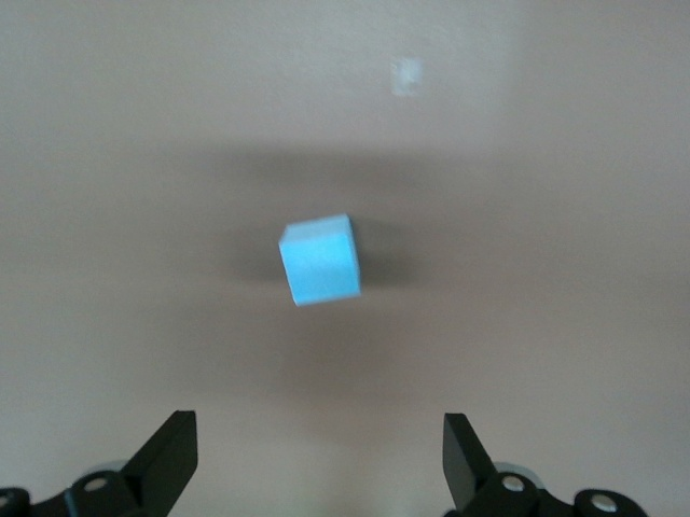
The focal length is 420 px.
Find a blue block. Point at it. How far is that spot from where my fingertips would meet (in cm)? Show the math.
Where the fingertips would meet: at (322, 421), depth ≈ 16.4 cm
Blue block: at (320, 259), depth ≈ 37.2 cm
Forward = object depth - fingertip depth = 37.2 - 16.4 = 20.8 cm
Right of the fingertips ≈ -1.4 cm
Down from the fingertips ≈ -6.6 cm
Total distance = sqrt(forward^2 + right^2 + down^2) = sqrt(20.8^2 + (-1.4)^2 + (-6.6)^2) = 21.9 cm
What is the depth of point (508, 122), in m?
0.384
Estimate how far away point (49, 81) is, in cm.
37.5
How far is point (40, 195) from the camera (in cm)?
41.5
